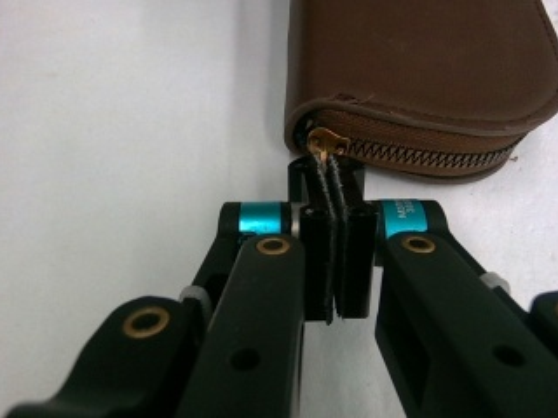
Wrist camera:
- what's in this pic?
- A black robotic gripper has its fingertips closed at the zipper pull of a brown zip-up pouch on a white surface.
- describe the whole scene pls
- A brown leather-look pouch with a zipper around its edge sits on a plain white surface at the upper right. Black gripper fingers with teal bands reach in from the bottom, their tips together at the brass-coloured zipper pull. The rest of the surface in view is empty.
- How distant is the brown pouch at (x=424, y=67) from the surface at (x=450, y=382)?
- Around 8.7 cm.
